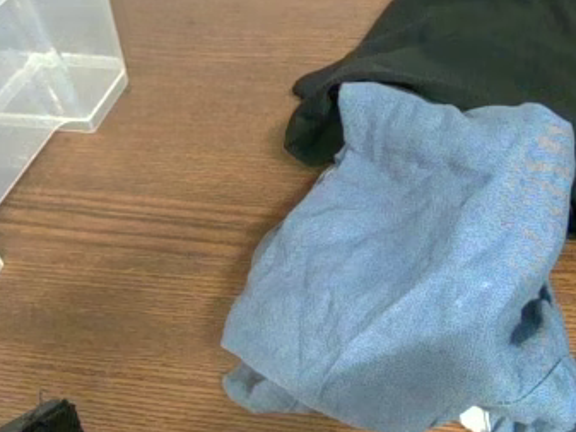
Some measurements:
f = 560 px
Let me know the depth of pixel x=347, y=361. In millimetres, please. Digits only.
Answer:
181
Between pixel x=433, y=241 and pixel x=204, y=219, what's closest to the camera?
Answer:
pixel x=433, y=241
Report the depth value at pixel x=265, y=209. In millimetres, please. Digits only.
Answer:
303
